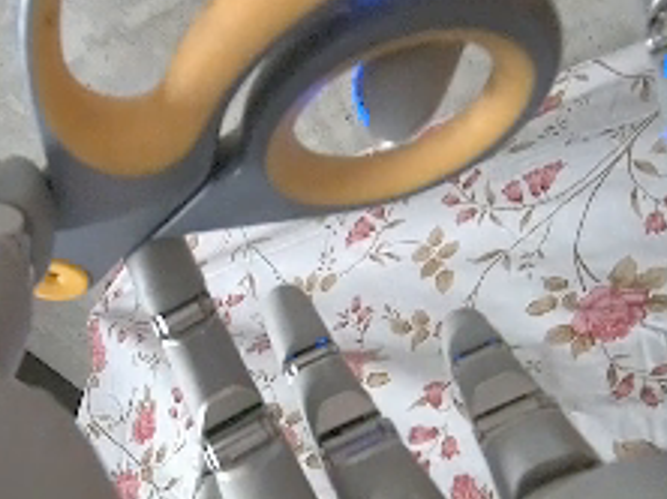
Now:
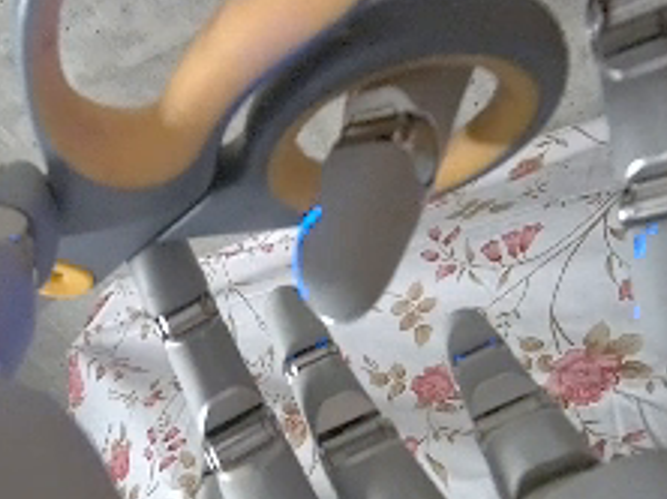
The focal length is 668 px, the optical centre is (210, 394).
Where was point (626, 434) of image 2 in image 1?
[654, 367]
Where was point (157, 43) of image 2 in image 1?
out of view
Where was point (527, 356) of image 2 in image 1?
[551, 295]
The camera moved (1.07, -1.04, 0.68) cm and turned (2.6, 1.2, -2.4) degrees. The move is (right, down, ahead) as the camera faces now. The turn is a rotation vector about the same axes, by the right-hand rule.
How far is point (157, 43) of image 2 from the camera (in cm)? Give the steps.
Same point in image 1: out of view, so can't triangulate
Estimated depth ≈ 86.2 cm
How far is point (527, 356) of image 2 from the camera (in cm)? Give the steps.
Same point in image 1: (551, 295)
Lens distortion: small, but non-square pixels can throw off triangulation
Estimated depth ≈ 62.1 cm
